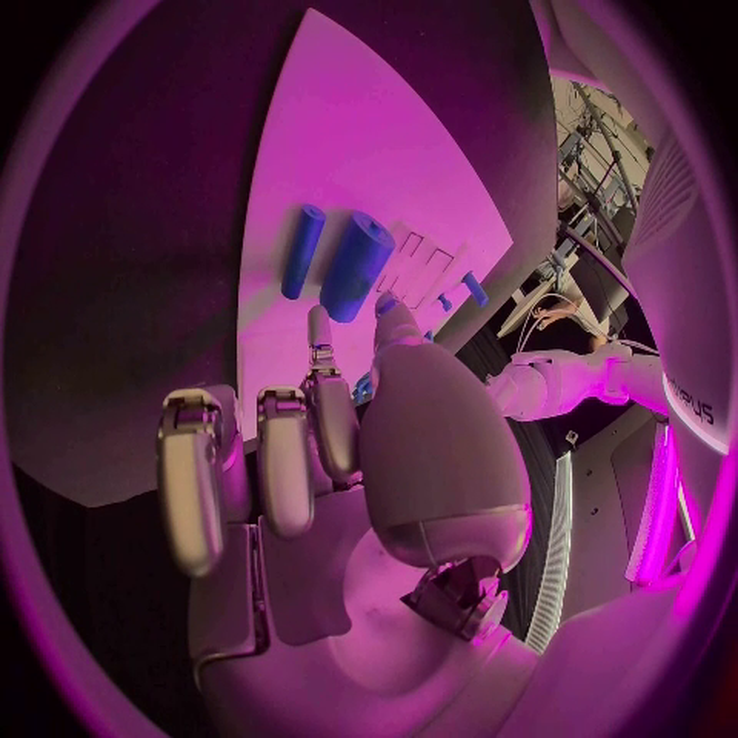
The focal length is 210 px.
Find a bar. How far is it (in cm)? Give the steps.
Pixel: (300, 251)
Opposite edges: (289, 298), (315, 208)
Size in pixels = sqrt((315 - 289)^2 + (298 - 208)^2) = 94 px
Physical size: about 5.0 cm
Depth = focal length * physical size / size in pixels = 210 * 5.0 / 94 = 11.2 cm
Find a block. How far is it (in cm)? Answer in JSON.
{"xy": [355, 266], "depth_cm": 12.5}
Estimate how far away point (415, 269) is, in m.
0.184
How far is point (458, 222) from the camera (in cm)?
18.2
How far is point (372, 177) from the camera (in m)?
0.110
